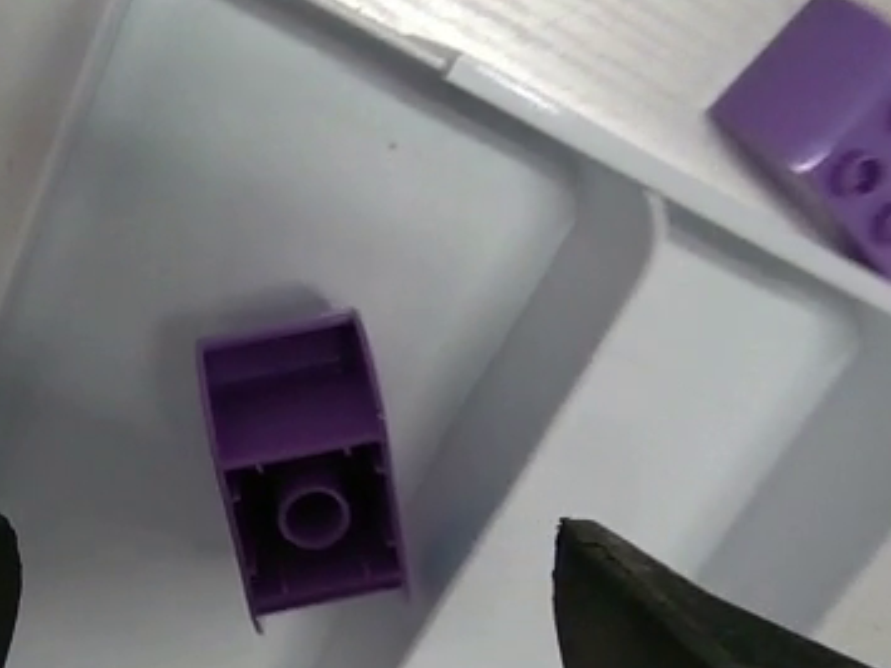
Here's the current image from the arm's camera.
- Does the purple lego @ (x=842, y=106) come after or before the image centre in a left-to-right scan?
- After.
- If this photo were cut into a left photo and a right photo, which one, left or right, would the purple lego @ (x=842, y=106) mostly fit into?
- Right.
